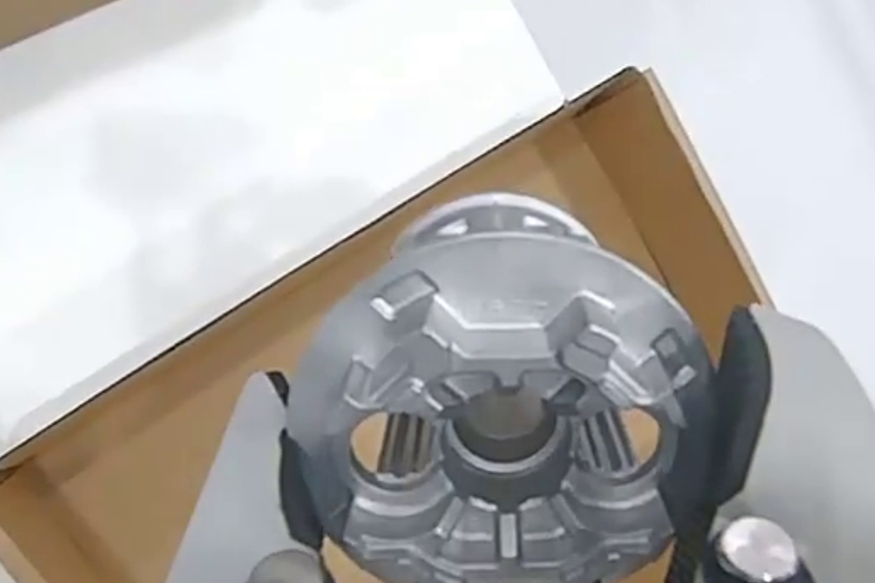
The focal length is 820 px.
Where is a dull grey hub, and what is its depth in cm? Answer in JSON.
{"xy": [503, 359], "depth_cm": 10.5}
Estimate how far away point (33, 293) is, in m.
0.33
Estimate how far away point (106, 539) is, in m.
0.34
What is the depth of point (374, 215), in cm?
38.1
